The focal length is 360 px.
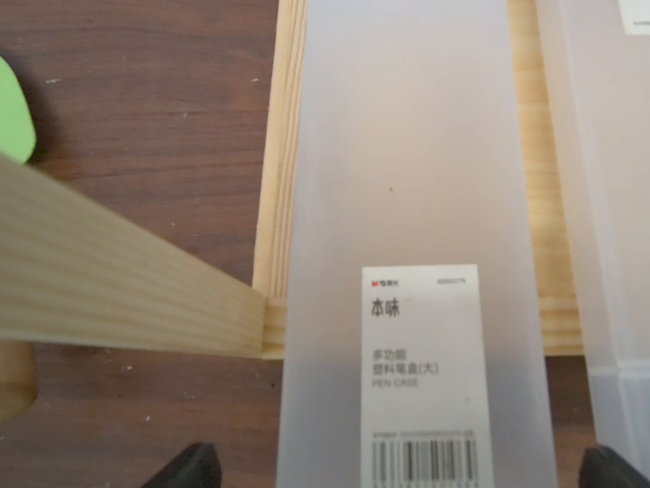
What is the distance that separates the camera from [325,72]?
0.13 m

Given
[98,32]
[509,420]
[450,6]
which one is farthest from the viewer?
[98,32]

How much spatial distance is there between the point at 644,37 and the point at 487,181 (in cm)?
7.9

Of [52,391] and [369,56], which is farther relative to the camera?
[52,391]

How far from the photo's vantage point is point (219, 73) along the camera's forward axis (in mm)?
197

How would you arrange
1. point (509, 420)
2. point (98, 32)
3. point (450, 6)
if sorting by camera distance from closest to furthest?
point (509, 420), point (450, 6), point (98, 32)

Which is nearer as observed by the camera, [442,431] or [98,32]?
[442,431]

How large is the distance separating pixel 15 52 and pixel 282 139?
0.529 ft

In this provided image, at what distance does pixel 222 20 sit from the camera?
0.21 meters

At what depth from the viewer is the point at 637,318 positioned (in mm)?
85

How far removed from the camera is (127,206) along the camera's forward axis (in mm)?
186

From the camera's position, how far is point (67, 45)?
219 millimetres

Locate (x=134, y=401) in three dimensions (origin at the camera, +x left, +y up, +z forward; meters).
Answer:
(0.070, -0.056, 0.160)

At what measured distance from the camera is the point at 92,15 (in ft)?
0.73

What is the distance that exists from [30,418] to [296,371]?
0.414 ft

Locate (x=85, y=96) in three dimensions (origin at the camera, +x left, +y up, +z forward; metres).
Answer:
(0.112, 0.068, 0.207)

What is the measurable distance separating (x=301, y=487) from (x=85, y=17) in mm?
241

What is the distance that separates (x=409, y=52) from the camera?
0.407ft

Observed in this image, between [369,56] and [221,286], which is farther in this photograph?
[369,56]

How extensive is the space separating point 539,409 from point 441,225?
5.2 centimetres

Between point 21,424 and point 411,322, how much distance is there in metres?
0.16

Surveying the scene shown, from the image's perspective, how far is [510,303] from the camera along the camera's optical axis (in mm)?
90

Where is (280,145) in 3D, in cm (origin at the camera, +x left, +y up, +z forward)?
(1.6, 3.7, 15.4)
